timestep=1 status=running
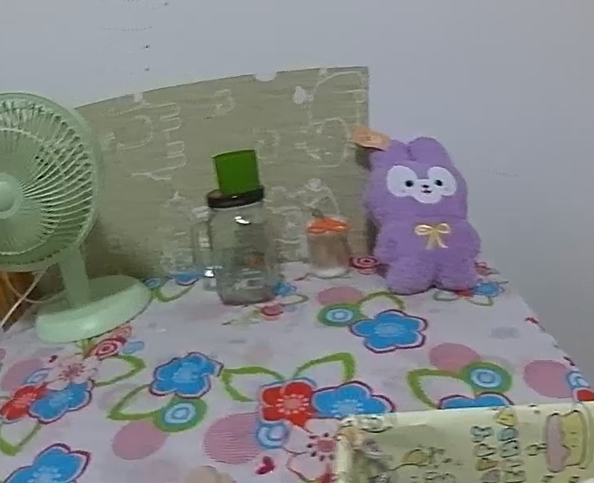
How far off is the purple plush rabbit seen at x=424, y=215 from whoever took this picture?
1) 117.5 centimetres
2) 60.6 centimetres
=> 2) 60.6 centimetres
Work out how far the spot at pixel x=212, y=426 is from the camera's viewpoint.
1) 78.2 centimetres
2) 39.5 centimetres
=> 2) 39.5 centimetres
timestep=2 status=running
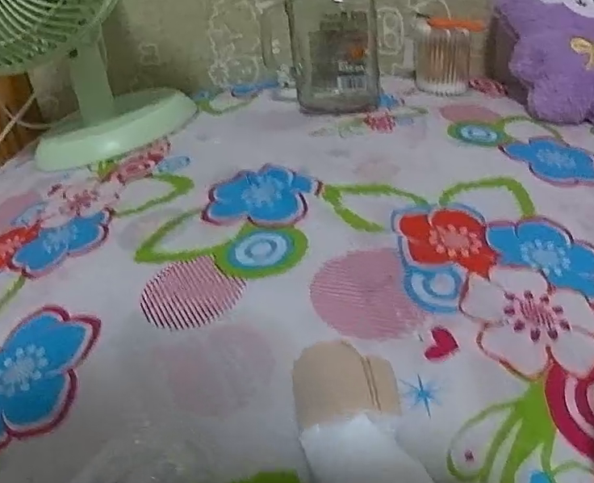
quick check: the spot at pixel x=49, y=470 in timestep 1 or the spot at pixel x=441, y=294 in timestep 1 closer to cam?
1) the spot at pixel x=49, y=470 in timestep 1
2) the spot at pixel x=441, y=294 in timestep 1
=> 1) the spot at pixel x=49, y=470 in timestep 1
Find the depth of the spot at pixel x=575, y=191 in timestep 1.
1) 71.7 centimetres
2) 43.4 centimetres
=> 1) 71.7 centimetres
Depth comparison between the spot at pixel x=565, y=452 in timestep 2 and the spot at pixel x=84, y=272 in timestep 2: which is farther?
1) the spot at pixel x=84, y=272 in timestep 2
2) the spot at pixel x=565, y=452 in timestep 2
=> 1) the spot at pixel x=84, y=272 in timestep 2
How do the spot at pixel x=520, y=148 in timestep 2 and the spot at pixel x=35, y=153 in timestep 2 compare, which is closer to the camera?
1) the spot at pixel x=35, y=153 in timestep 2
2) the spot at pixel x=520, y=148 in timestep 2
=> 2) the spot at pixel x=520, y=148 in timestep 2
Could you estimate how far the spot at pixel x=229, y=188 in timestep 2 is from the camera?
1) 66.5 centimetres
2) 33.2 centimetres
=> 2) 33.2 centimetres
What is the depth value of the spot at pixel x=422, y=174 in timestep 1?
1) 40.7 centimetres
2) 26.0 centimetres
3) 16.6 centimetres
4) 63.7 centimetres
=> 4) 63.7 centimetres
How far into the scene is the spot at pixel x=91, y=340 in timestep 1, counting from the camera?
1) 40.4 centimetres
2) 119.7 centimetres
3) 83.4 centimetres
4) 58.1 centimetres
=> 4) 58.1 centimetres
